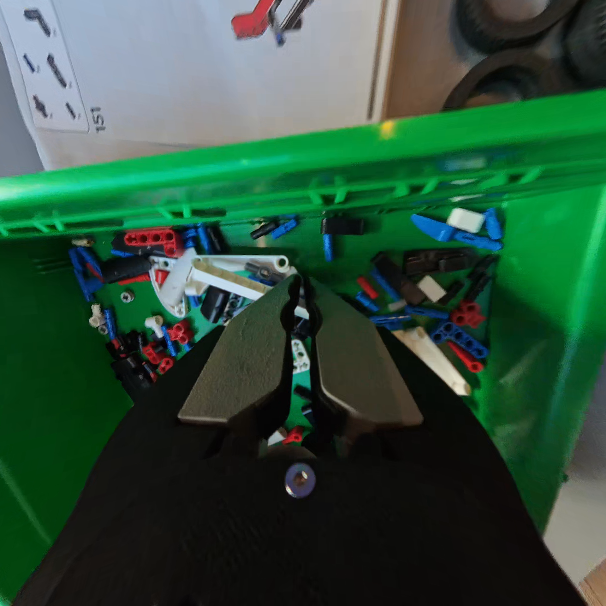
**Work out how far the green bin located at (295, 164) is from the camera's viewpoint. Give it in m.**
0.047

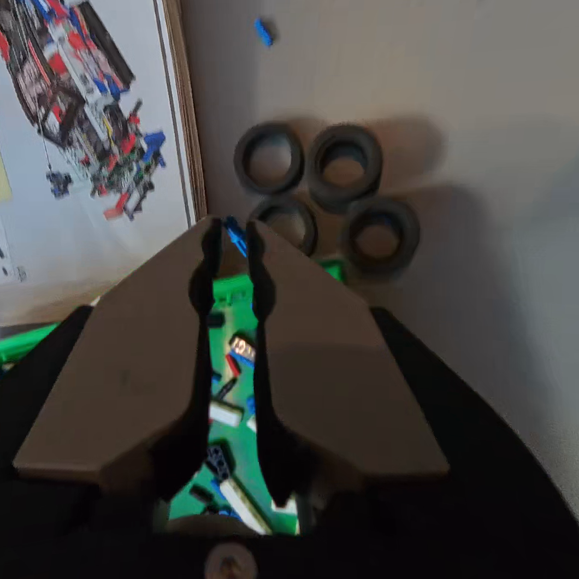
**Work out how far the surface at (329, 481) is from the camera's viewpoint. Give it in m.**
0.069

